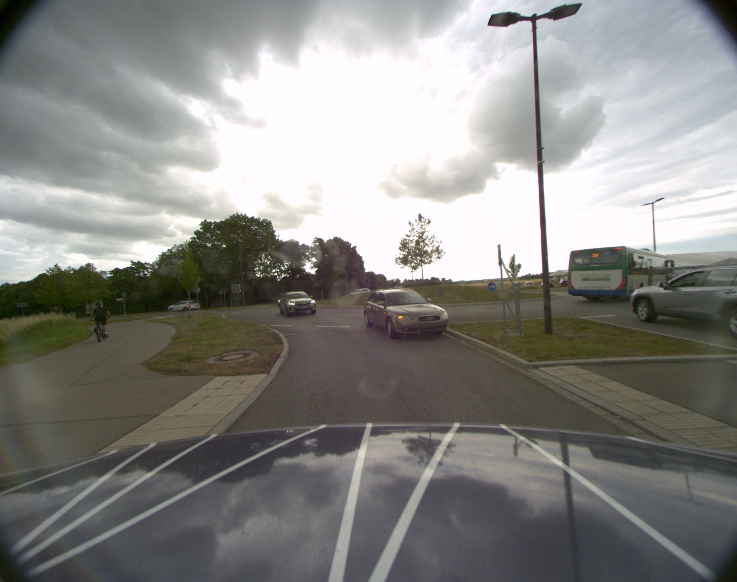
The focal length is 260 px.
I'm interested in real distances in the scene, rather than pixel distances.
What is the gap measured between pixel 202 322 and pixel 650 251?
28.8 m

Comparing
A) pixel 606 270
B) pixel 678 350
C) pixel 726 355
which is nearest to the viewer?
pixel 726 355

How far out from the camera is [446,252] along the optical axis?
25464 millimetres

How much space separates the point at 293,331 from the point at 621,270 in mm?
16194

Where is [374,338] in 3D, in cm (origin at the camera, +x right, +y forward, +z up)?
(15, 850, -147)

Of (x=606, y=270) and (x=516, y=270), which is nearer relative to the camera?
(x=606, y=270)

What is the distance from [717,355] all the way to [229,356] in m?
10.2

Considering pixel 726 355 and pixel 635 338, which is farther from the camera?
pixel 635 338

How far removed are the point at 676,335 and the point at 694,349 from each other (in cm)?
221

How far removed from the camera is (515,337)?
670cm

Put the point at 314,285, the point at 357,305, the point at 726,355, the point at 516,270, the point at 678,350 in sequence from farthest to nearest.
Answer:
the point at 314,285, the point at 516,270, the point at 357,305, the point at 678,350, the point at 726,355

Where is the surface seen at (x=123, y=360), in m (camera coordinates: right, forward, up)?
(-6.76, 7.10, -1.83)

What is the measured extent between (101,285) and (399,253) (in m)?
31.8

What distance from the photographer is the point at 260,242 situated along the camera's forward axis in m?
48.5

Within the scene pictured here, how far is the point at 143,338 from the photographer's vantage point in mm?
11122

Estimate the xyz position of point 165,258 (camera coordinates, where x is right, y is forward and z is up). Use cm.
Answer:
(-4340, 5509, 746)

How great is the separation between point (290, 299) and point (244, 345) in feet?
32.7

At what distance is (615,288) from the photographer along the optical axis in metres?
13.1

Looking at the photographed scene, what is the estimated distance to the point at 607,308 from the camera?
40.0 ft

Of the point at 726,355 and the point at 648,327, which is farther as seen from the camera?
the point at 648,327

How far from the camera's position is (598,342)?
20.0 feet

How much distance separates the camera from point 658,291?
7.56 meters

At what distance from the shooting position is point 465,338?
23.6 feet
